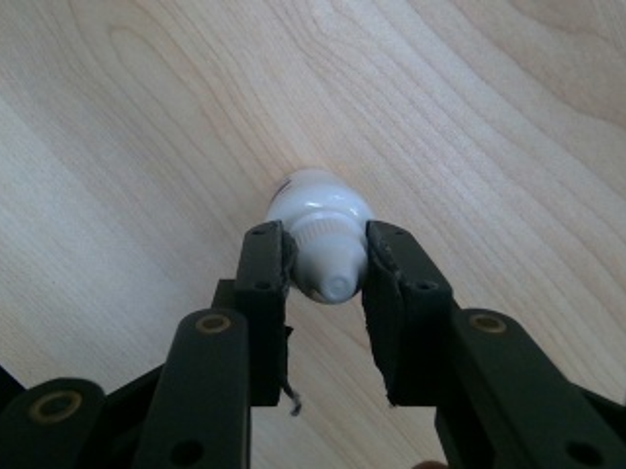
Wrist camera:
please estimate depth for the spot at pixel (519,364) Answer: ~64 millimeters.
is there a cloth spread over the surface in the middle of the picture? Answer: no, the surface is bare with a wood grain pattern.
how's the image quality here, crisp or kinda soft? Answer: a bit soft and grainy
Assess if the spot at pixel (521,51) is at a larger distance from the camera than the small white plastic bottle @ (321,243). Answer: Yes.
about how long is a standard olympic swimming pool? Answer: an olympic swimming pool is 50 meters long.
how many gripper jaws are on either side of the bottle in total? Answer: two
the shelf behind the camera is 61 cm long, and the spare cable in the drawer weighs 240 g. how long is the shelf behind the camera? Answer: 61 cm
